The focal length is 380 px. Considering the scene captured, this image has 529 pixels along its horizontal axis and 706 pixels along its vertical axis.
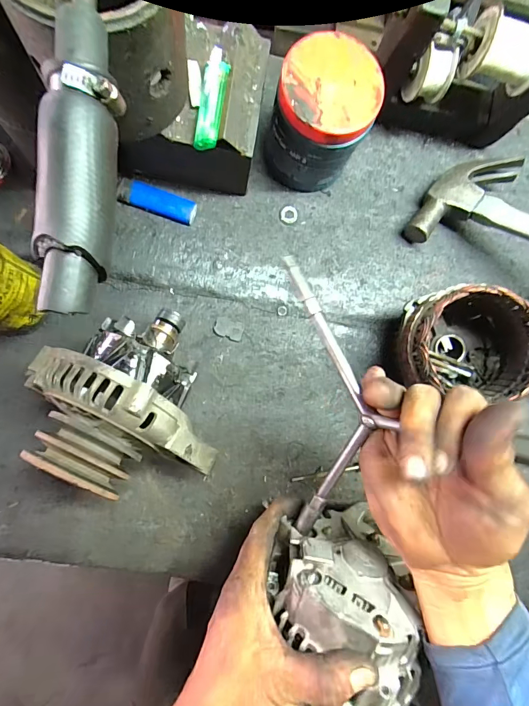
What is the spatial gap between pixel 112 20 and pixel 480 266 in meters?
0.426

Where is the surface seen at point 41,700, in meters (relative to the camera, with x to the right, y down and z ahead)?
(-0.651, 1.016, 1.099)

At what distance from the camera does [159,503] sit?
0.381 m

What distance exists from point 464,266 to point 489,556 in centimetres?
33.2

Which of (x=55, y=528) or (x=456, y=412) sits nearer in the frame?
(x=456, y=412)

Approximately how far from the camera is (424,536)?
0.761 ft

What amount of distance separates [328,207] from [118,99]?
30.5cm

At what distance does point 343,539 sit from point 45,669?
4.333 ft

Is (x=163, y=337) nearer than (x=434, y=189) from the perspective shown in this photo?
Yes

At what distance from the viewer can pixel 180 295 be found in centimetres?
39.6

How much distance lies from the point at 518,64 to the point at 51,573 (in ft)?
4.840

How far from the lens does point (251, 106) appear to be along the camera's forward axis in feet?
1.111

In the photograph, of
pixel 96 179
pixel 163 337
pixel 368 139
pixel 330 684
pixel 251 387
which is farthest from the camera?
pixel 368 139

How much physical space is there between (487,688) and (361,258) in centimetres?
36.3

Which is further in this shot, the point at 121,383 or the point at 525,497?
the point at 121,383

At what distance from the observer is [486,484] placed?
7.94 inches

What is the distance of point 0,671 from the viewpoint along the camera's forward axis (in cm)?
109.5

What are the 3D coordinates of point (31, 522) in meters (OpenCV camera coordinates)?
(-0.225, 0.162, 0.362)

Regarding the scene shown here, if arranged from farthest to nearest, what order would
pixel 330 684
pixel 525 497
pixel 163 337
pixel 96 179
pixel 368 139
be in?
pixel 368 139, pixel 163 337, pixel 330 684, pixel 525 497, pixel 96 179

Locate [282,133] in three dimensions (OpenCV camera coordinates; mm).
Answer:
(17, -206, 354)

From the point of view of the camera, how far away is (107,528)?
1.209ft

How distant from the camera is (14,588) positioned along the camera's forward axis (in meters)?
1.106

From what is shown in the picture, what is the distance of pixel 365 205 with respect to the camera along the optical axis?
430mm
